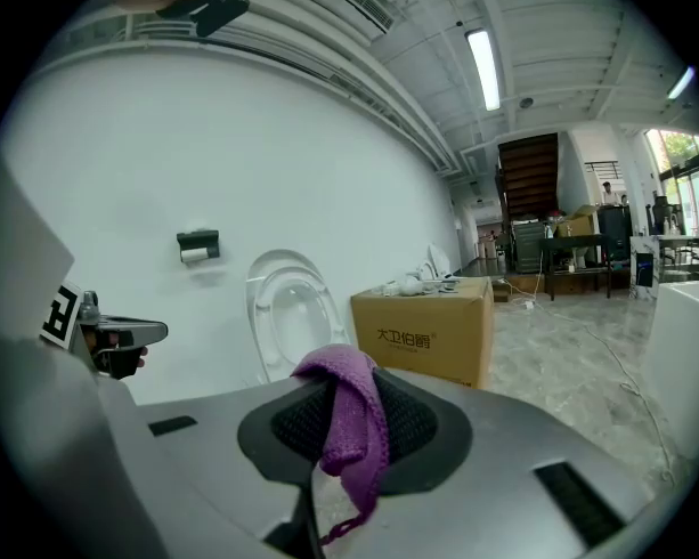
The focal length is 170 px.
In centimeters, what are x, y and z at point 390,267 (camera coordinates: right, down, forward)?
(38.1, -11.2, 157.9)

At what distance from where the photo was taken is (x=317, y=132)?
1.085 metres

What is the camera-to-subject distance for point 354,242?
127.6 cm

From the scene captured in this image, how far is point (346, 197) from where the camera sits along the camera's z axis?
4.096 feet

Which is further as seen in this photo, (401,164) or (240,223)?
(401,164)

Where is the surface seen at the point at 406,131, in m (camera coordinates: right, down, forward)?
(0.753, -2.022, 1.879)

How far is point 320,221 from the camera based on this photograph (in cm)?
108.4

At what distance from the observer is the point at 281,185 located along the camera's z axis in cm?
90.3

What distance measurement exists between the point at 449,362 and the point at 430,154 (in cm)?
314.0

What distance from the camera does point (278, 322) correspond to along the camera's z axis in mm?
637

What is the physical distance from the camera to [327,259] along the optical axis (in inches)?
43.44

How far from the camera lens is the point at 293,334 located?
66.4 cm

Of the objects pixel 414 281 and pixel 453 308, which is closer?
pixel 453 308

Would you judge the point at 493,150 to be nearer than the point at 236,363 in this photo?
No

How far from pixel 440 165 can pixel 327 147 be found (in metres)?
2.878

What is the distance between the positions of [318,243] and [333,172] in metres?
0.585

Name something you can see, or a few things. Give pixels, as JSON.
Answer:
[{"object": "purple cloth", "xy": [351, 416]}]

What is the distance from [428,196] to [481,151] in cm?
157.1
